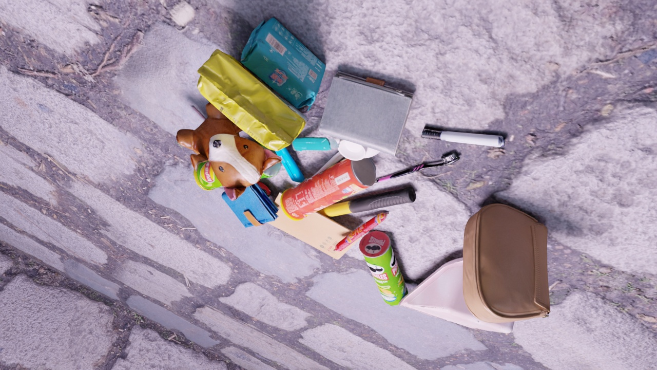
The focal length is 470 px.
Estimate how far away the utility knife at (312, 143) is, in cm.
85.8
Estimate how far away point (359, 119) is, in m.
0.727
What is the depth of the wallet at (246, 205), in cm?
108.4
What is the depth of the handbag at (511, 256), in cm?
83.2
